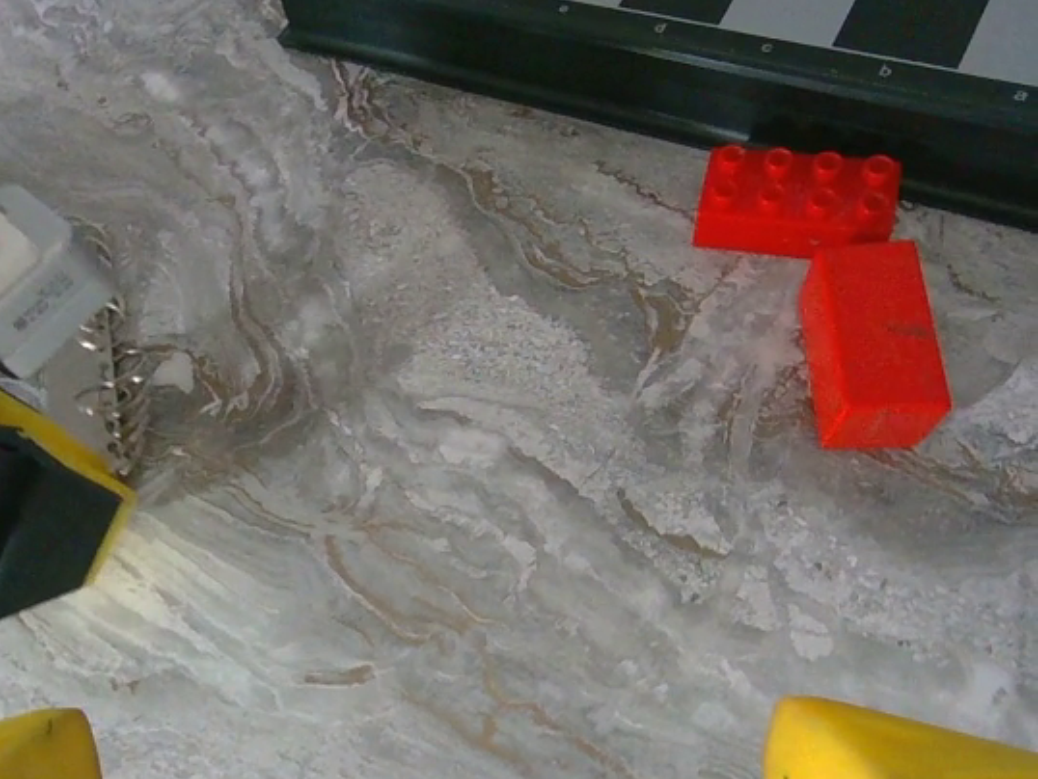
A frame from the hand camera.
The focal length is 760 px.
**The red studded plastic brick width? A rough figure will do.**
About 0.04 m across.

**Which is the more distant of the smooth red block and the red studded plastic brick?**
The red studded plastic brick is more distant.

